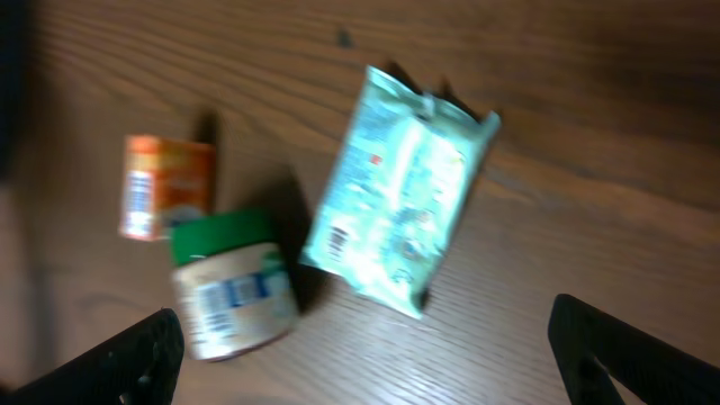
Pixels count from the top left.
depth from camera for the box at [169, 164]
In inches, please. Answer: Looks like 10 inches.
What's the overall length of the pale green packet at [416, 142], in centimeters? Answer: 13 centimeters or so.
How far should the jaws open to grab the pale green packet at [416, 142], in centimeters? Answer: Around 8 centimeters, I'd say.
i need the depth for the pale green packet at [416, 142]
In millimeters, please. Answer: 202 millimeters, roughly.
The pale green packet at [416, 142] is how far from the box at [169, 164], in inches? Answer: Best guess: 7 inches.
